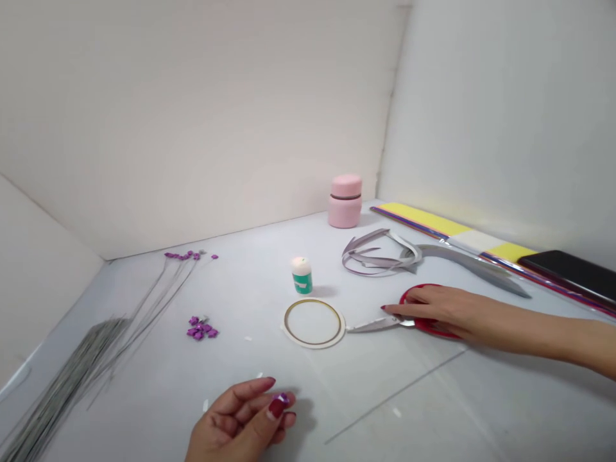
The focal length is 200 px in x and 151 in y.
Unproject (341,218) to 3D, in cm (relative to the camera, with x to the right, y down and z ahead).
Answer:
(8.0, -4.2, 52.3)

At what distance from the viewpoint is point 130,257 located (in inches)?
16.41

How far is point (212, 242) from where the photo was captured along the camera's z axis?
480mm

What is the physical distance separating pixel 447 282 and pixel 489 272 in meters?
0.08

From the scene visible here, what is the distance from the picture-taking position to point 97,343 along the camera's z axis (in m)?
0.24

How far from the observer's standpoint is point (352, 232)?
1.712ft

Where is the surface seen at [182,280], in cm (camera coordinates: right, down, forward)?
(-25.8, 13.6, 37.1)

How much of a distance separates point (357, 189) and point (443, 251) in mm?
240

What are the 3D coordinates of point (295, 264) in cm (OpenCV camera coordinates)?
(-1.9, 6.3, 28.3)

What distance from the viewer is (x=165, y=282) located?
36.1 cm

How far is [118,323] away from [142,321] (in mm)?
37

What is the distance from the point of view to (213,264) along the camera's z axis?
0.42 meters

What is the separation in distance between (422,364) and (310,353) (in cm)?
13.0

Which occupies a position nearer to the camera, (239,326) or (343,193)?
(239,326)

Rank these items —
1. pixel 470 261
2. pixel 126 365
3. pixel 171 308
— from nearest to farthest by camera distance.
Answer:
pixel 126 365
pixel 171 308
pixel 470 261

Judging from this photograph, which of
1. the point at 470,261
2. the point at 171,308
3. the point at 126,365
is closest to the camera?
the point at 126,365

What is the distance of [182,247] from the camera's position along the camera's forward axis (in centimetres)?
45.7

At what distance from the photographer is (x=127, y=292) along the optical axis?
33.0 cm

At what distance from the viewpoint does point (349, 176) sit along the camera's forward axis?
480 mm

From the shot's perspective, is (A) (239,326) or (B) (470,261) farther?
(B) (470,261)

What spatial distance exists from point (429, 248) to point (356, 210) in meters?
0.18

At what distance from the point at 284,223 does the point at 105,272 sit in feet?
1.51
